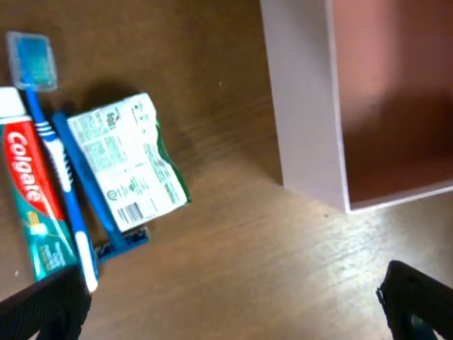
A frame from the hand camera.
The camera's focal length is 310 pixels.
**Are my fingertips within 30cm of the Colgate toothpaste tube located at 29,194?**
yes

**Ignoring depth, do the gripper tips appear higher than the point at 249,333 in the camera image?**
Yes.

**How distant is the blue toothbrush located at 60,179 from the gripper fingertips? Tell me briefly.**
My estimate: 17.6cm.

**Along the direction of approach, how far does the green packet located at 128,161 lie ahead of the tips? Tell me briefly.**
That'd be 11.7cm.

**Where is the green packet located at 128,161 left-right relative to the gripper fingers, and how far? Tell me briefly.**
For the green packet located at 128,161: 7.3cm to the left.

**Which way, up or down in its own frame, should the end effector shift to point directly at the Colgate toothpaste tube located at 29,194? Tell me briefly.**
Move the gripper down.

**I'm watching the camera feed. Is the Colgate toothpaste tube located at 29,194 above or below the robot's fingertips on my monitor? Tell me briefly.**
In the shot, the Colgate toothpaste tube located at 29,194 is above the robot's fingertips.

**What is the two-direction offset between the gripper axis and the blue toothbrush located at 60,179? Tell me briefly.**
You'd move 12.5cm to the left and 2.9cm down.

